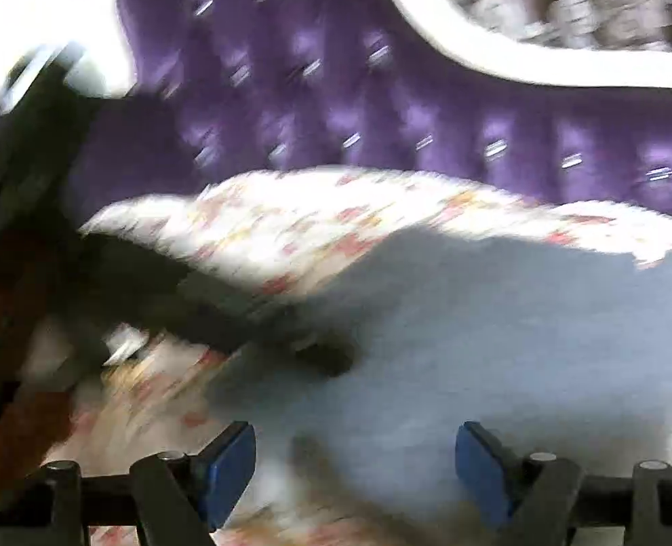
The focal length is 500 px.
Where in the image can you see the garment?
(486, 333)

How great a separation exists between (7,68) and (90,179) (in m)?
0.350

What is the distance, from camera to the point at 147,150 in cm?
64.6

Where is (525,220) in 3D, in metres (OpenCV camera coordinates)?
(0.164, -0.048, 0.418)

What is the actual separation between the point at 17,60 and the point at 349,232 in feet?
2.284

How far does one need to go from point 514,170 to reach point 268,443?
1.421ft

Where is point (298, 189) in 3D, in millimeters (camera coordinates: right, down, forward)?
(-42, -93, 558)

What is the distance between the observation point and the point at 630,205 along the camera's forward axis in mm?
442

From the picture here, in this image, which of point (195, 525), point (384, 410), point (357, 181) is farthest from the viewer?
point (357, 181)

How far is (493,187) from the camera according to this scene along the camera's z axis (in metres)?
0.548

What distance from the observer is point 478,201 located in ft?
1.532

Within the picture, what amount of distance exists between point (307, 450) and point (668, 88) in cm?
47.3

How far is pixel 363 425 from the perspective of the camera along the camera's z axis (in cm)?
21.7

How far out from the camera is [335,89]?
2.050ft

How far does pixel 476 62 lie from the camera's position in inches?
21.40

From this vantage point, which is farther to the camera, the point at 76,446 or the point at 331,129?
the point at 331,129

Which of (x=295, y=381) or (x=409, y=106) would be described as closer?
(x=295, y=381)

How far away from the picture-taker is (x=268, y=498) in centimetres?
18.7
